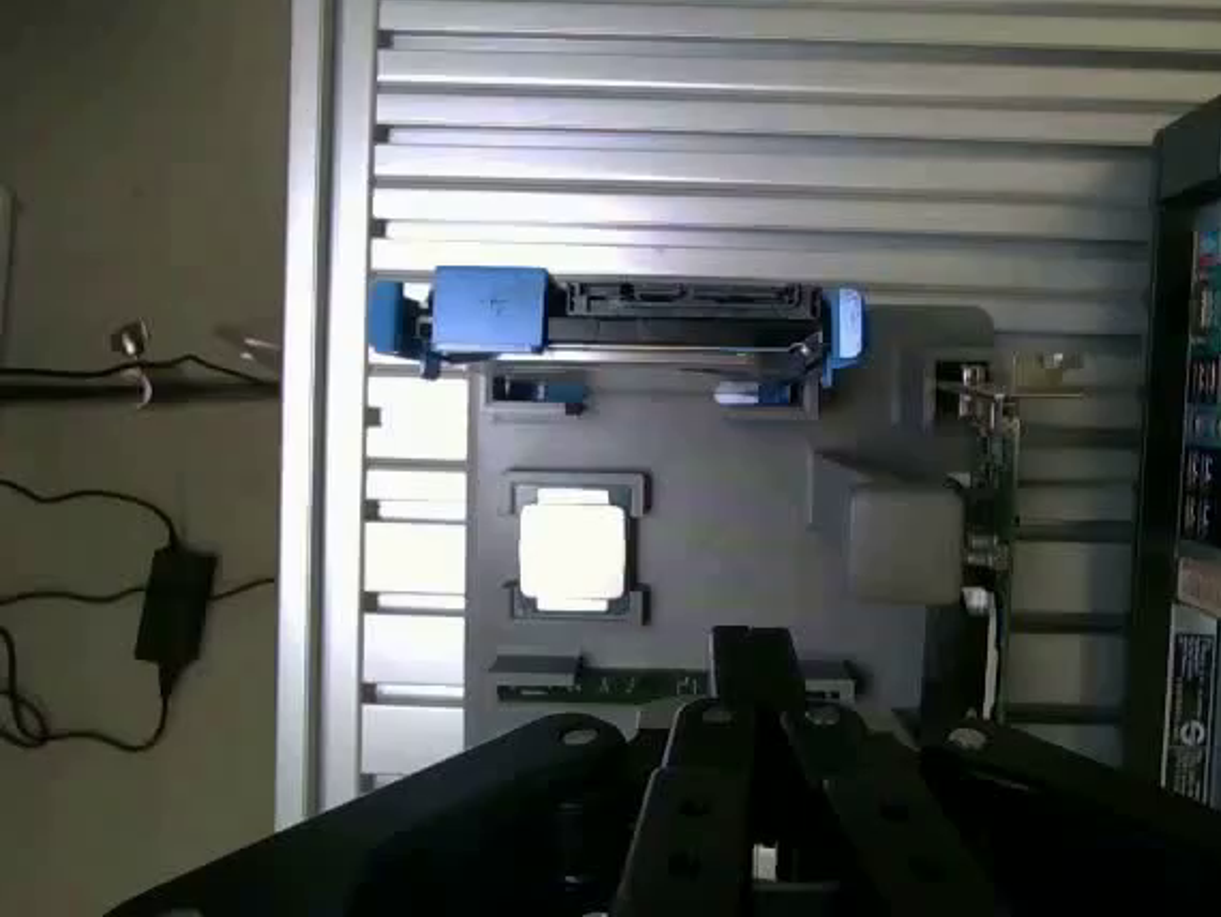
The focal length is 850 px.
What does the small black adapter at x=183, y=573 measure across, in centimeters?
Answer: Roughly 9.0cm.
